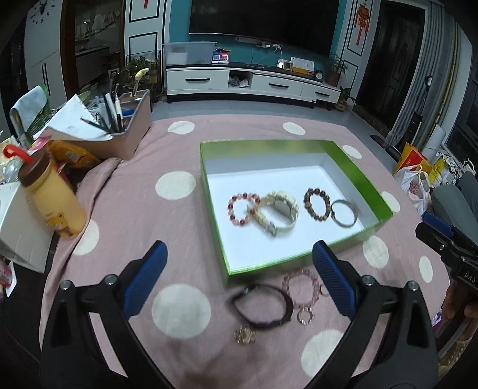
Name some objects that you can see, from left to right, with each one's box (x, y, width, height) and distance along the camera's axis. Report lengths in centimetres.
- red bead bracelet: [228, 192, 33, 34]; 29.9 cm
- black bracelet: [230, 283, 64, 47]; 17.7 cm
- silver bangle: [253, 191, 46, 45]; 26.6 cm
- brown bead bracelet: [304, 188, 27, 33]; 32.5 cm

